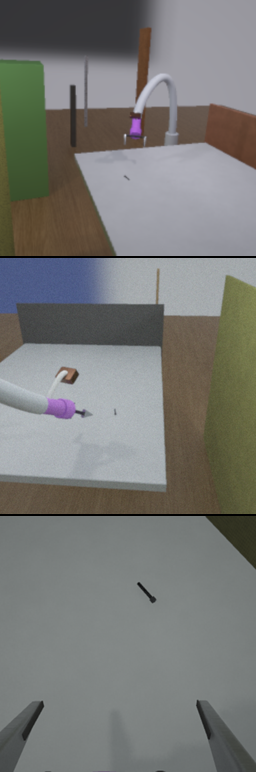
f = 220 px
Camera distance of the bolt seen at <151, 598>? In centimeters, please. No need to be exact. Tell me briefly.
The camera sees the bolt seen at <151, 598> at a depth of 28 cm.

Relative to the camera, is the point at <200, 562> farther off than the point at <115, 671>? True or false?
True.

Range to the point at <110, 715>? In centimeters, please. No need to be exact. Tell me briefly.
Measured from the camera, the point at <110, 715> is 22 cm away.

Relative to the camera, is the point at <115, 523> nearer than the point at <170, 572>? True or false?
False.

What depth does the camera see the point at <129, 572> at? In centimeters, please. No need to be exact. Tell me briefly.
From where the picture was taken, the point at <129, 572> is about 32 cm away.

